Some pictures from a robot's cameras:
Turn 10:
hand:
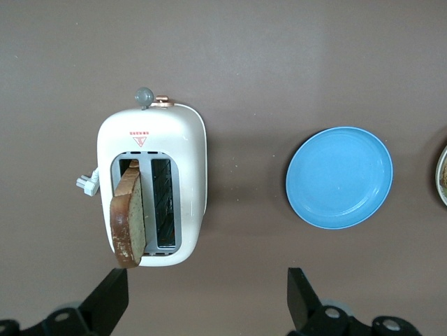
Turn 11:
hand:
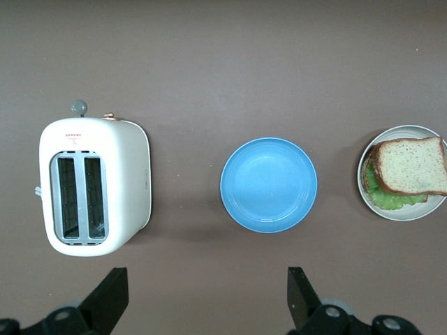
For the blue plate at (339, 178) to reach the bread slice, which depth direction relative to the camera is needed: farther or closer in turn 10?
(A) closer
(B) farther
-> A
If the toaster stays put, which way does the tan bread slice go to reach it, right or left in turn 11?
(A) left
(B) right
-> A
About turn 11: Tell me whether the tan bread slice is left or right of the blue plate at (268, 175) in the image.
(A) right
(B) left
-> A
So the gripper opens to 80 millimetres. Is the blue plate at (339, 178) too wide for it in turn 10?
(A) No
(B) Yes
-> B
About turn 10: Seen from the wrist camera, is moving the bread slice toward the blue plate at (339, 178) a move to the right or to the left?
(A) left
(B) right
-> B
